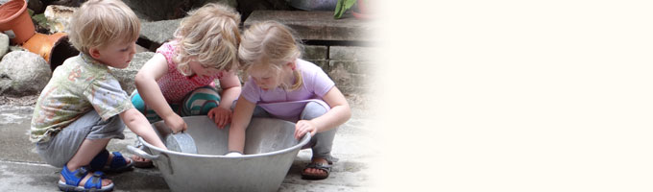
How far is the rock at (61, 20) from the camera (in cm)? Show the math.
Endpoints: (45, 9), (76, 9)
True size ≈ 16.8 cm
Apparent size = 76 − 45 = 31 px
Focal length ≈ 680 px
Distance from the camera = focal length × true size / apparent size = 680 × 16.8 / 31 = 368.5 cm
